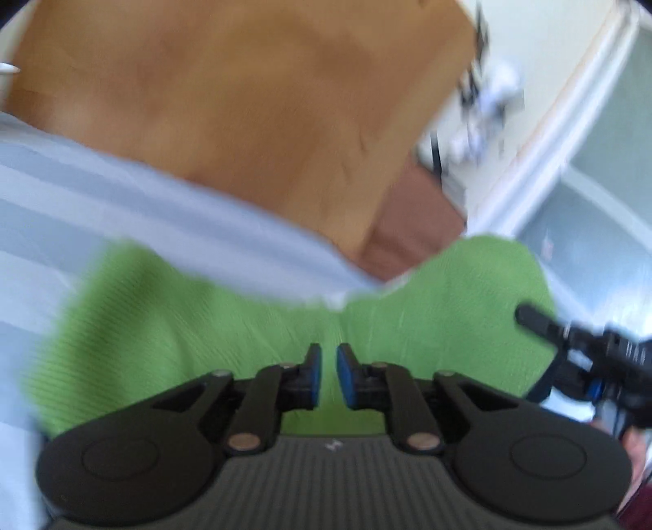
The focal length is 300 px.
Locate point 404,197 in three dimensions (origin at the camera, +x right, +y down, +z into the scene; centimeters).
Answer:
(14.9, -17.1, 60.2)

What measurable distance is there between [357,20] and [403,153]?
270 millimetres

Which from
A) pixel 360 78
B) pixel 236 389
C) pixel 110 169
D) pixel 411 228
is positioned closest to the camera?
pixel 236 389

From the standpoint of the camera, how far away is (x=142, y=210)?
0.872 feet

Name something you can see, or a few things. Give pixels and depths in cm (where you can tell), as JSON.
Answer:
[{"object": "white-framed glass door", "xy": [590, 171]}, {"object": "pale blue striped sheet", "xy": [82, 196], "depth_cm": 21.2}, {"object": "green knit garment", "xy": [196, 322]}, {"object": "striped cloth", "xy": [122, 196], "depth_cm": 26.3}]

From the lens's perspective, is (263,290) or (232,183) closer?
(263,290)

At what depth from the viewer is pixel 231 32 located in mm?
292

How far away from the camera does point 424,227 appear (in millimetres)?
684

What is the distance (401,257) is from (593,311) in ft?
1.633

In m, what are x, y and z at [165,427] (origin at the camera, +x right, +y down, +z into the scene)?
(-0.041, 0.036, 0.059)

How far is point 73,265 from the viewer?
0.157 m

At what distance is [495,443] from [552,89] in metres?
0.967

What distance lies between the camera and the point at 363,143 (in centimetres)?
49.5

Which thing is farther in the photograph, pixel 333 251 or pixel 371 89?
pixel 333 251

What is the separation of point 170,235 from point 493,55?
2.288 feet

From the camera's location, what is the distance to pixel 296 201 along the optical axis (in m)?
0.513

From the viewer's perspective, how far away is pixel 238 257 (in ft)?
1.057

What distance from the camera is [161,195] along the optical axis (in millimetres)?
320
